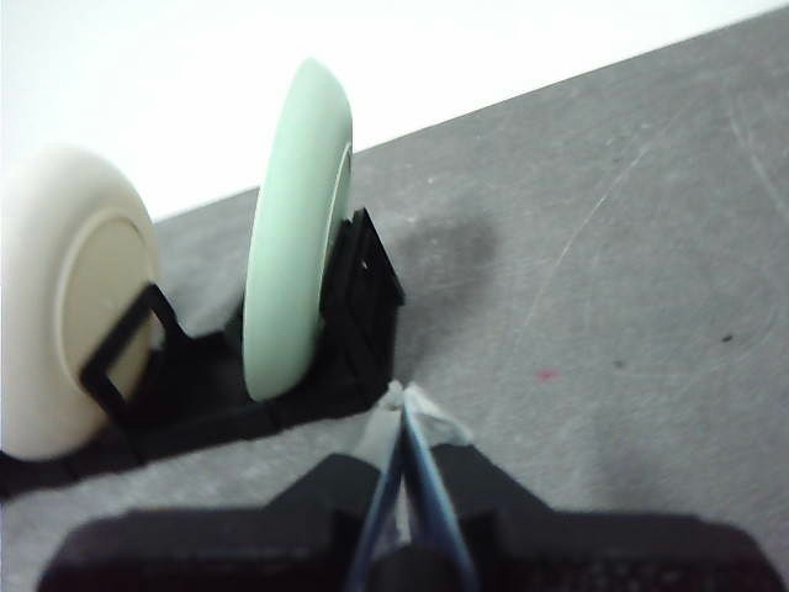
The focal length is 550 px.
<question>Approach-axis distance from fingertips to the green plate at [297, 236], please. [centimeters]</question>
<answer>about 13.6 centimeters</answer>
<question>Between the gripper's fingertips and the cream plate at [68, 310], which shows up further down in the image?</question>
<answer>the gripper's fingertips</answer>
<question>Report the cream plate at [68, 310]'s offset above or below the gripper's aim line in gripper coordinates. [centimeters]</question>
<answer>down: 5.1 centimeters</answer>
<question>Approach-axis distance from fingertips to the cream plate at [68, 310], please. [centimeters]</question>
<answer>about 19.0 centimeters</answer>
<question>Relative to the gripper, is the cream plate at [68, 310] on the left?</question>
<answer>yes</answer>
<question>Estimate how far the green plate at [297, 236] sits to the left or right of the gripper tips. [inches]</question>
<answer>left: 1.9 inches</answer>
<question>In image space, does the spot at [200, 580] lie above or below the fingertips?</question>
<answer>below</answer>
